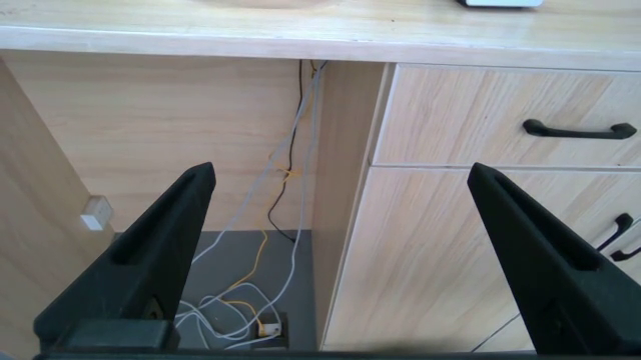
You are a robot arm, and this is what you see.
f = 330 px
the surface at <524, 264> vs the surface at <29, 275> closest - The surface at <524, 264>
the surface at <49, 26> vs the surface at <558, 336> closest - The surface at <558, 336>
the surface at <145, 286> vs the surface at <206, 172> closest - The surface at <145, 286>
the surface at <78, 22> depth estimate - 27.6cm
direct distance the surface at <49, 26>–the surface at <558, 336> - 37.5cm
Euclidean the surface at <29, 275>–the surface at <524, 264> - 106.4cm
